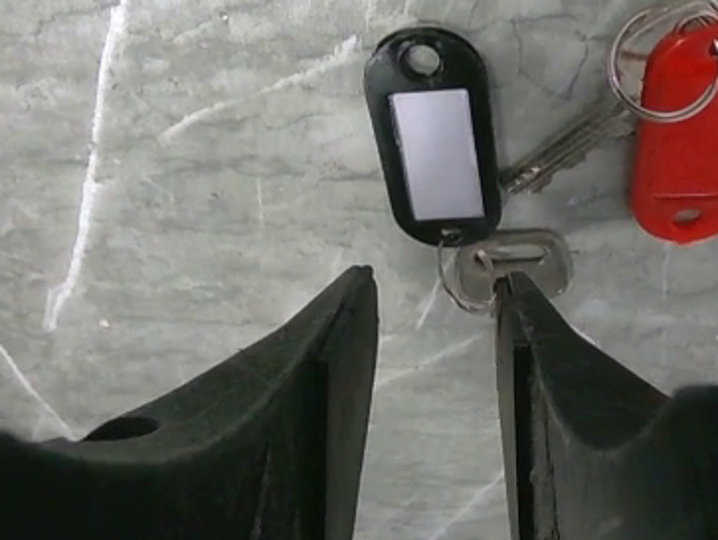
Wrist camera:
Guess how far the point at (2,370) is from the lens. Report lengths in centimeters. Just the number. 22.7
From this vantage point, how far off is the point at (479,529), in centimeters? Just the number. 25.6
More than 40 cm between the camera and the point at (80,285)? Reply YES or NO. NO.
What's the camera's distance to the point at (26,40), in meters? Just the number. 0.144
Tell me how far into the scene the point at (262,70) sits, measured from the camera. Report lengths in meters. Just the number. 0.140
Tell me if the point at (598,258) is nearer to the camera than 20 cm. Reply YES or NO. YES.
